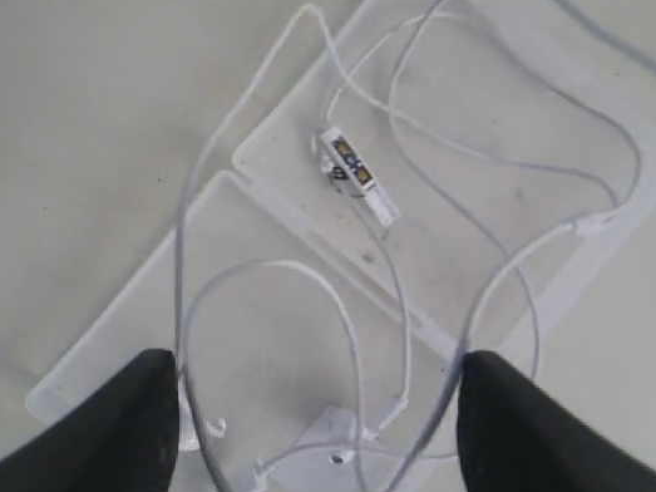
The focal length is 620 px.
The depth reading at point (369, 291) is 0.200 metres.
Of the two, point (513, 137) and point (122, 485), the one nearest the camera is point (122, 485).
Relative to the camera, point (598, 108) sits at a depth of 0.203 metres.
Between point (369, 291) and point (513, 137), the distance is 0.069 metres.
